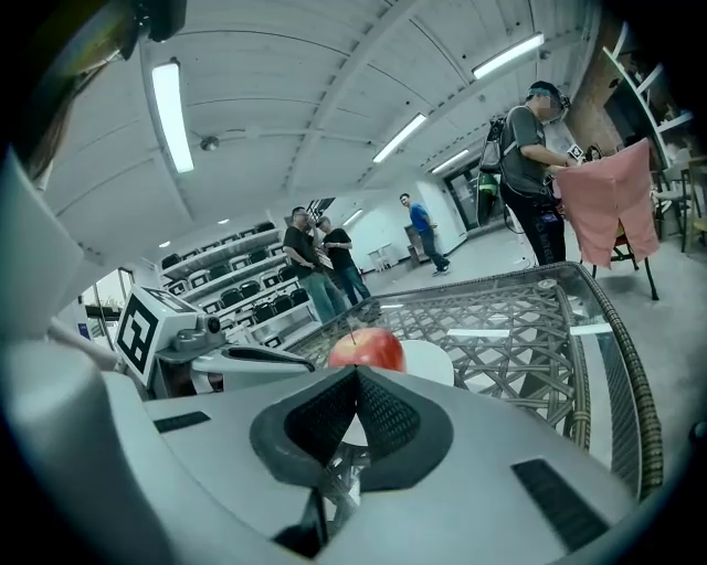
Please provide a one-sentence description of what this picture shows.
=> A wide-angle view past a gripper shows a red apple on a glass-topped woven table, with several people standing in a bright room lined with shelves.
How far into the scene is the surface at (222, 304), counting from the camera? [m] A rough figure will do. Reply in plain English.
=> Somewhere near 1.9 m.
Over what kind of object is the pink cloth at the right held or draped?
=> A chair
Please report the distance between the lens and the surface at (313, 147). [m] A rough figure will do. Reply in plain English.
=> Roughly 2.0 m.
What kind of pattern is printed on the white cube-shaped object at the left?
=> A black-and-white square marker pattern
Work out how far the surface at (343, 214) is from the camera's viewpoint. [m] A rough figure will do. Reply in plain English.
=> Maybe 5.2 m.
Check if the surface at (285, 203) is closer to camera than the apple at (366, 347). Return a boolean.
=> false
